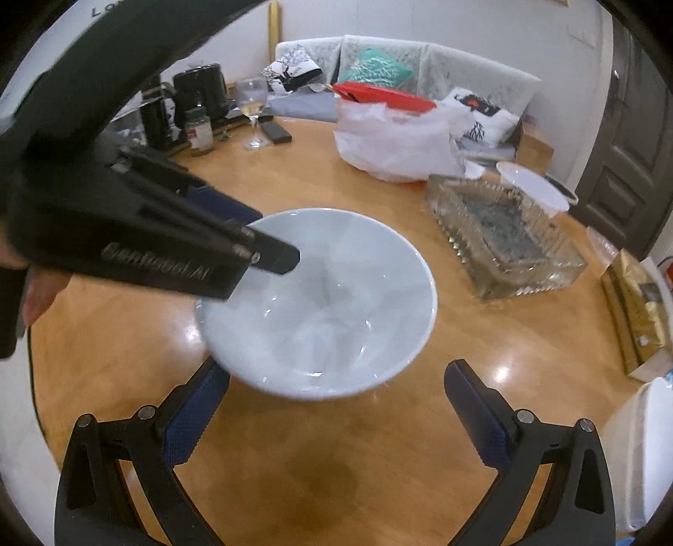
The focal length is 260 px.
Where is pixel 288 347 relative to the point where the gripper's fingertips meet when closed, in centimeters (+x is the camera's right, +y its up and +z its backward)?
(-2.9, 0.0, -1.9)

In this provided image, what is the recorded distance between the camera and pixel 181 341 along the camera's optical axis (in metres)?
0.16

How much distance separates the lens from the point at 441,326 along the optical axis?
179 mm

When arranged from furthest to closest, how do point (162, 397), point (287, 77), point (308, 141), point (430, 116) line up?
point (287, 77), point (308, 141), point (430, 116), point (162, 397)

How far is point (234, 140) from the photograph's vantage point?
450 millimetres

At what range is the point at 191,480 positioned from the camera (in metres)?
0.10

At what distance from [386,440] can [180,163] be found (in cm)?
51.7

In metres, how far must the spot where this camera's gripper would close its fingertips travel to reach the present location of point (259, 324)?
0.05

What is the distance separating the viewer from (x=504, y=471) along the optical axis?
0.04 metres

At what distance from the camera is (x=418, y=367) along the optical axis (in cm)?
15.8

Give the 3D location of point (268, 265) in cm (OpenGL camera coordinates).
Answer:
(-3.5, 1.1, -13.4)

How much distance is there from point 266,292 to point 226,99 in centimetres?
57.4

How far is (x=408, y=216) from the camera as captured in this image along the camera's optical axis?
0.878 ft

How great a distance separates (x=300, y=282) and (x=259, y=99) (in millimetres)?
372

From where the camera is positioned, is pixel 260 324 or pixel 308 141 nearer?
pixel 260 324

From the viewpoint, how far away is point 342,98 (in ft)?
0.99

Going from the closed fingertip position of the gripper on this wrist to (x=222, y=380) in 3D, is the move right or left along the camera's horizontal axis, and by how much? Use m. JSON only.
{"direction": "left", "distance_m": 0.049}

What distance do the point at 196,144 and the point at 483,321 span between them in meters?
0.52

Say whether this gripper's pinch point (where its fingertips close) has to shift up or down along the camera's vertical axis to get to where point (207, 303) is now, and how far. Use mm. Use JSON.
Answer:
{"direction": "up", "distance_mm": 28}

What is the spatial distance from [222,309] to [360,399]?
9.4cm

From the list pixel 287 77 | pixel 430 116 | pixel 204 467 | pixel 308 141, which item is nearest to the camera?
pixel 204 467

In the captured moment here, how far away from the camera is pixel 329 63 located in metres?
1.26

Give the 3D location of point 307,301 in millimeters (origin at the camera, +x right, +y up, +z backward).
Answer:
(-18, -10, -168)

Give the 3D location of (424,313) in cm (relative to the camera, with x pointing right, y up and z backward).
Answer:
(4.2, -1.3, -11.8)

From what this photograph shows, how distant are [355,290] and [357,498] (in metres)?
0.13

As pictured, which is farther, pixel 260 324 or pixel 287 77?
pixel 287 77

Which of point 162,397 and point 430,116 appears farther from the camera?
point 430,116
